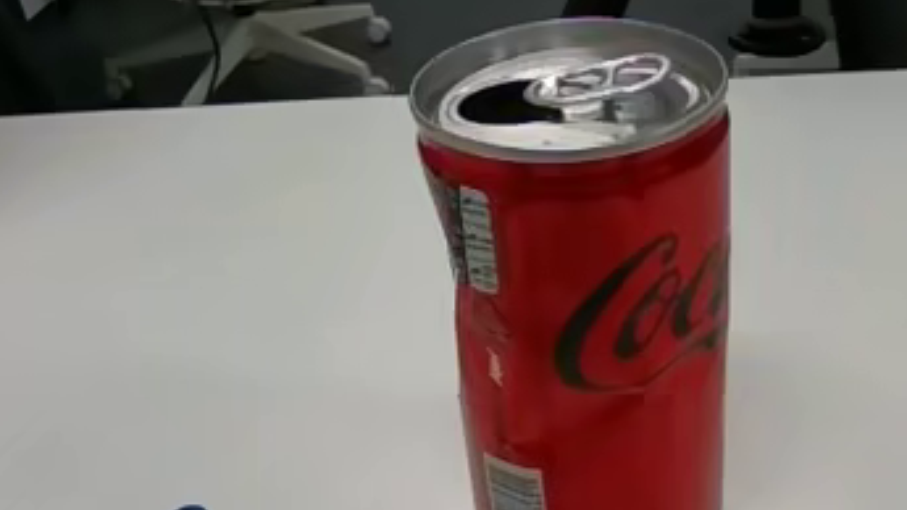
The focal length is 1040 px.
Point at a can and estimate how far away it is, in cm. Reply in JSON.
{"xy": [587, 211], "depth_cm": 15.3}
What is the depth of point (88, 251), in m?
0.327
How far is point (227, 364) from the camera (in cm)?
27.5
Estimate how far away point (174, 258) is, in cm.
32.0
